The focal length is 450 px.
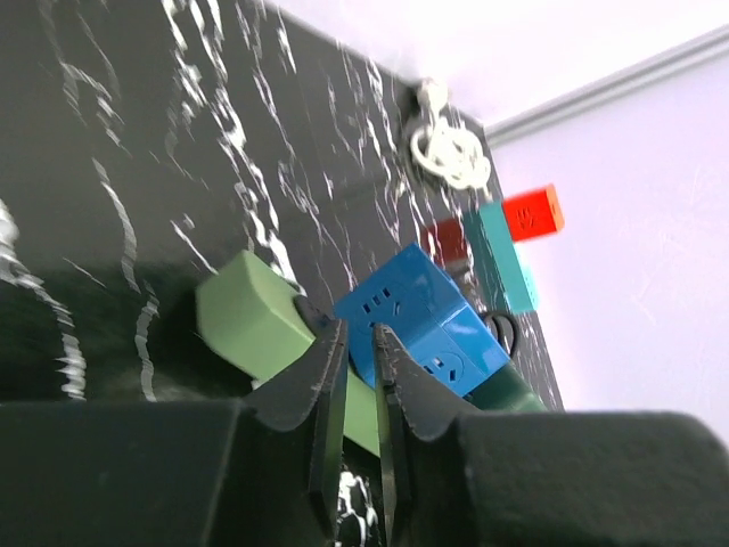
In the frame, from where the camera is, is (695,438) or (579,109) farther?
(579,109)

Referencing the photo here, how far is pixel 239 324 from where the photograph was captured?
0.556 ft

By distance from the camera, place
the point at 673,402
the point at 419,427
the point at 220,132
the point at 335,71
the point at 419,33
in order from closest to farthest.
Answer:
1. the point at 419,427
2. the point at 220,132
3. the point at 335,71
4. the point at 419,33
5. the point at 673,402

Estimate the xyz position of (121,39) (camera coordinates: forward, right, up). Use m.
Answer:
(0.203, -0.113, 0.110)

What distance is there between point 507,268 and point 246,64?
0.439m

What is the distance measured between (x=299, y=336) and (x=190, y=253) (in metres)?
0.070

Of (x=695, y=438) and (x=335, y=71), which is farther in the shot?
(x=335, y=71)

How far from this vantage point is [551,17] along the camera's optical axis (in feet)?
1.439

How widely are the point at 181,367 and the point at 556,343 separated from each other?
71.7 cm

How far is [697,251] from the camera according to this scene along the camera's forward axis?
658 millimetres

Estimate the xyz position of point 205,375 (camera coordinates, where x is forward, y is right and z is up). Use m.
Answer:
(0.197, -0.072, -0.044)

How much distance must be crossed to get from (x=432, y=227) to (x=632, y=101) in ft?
1.506

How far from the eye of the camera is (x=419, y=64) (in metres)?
0.466

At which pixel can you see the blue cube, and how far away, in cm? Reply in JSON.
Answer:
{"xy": [416, 325], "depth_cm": 19.8}

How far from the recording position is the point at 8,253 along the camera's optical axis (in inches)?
5.78

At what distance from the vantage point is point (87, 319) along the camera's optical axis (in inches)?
6.36

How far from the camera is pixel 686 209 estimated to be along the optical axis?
65.7cm

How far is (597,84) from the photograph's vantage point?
68.1 cm
